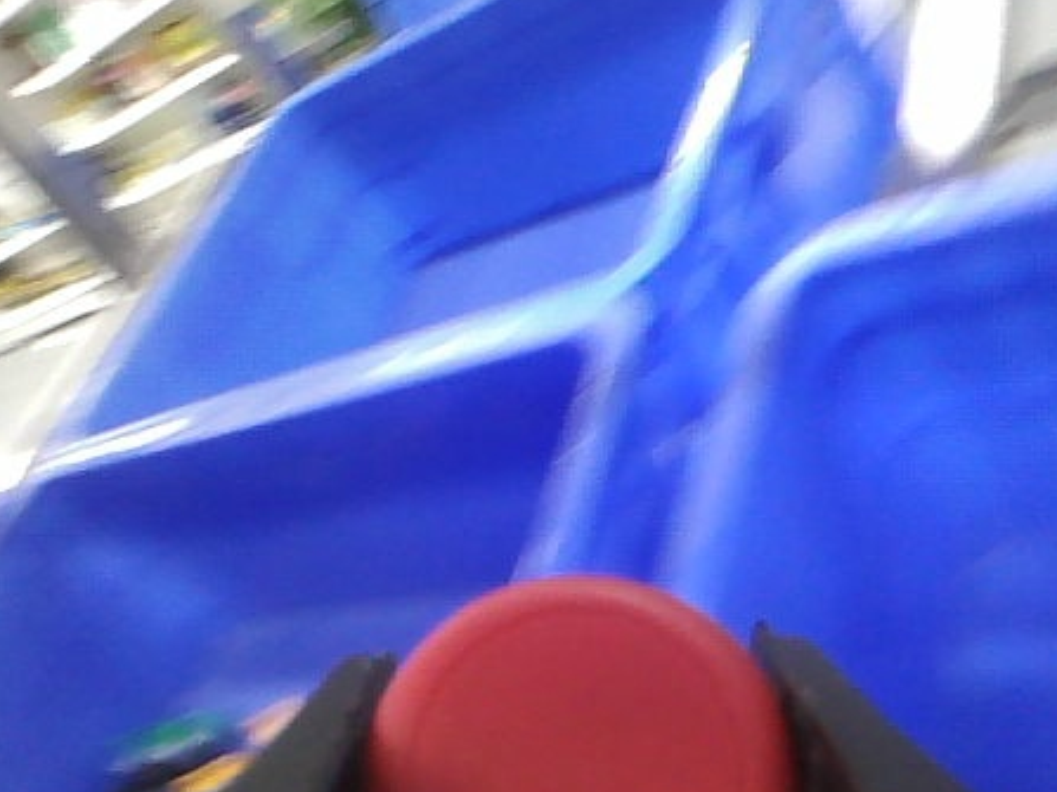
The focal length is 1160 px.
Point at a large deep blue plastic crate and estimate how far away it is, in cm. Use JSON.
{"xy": [665, 105], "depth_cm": 74.2}
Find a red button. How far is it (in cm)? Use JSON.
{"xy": [582, 771], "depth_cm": 9.8}
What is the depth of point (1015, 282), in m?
0.354
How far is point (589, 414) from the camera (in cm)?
39.6
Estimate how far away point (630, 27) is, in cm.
70.6
